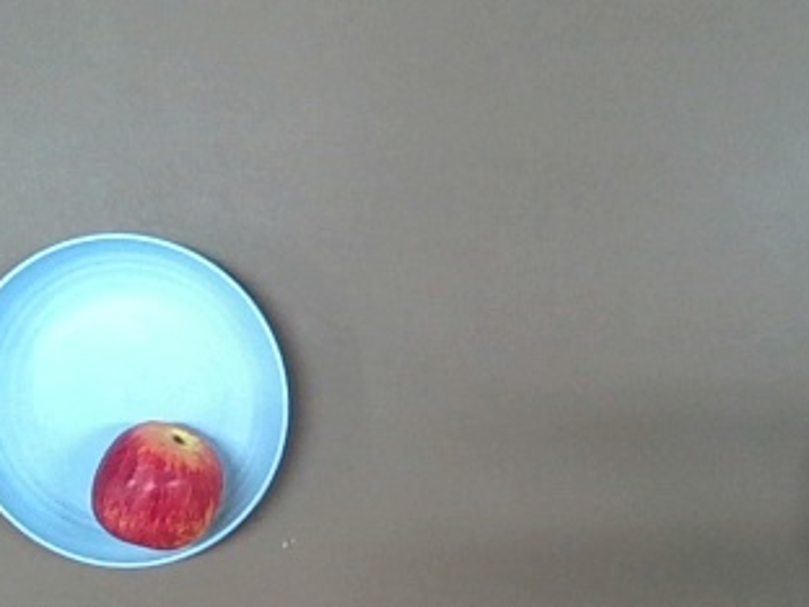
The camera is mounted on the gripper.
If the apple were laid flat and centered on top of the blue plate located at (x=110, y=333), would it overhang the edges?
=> No.
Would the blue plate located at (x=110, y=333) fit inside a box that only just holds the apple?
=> No.
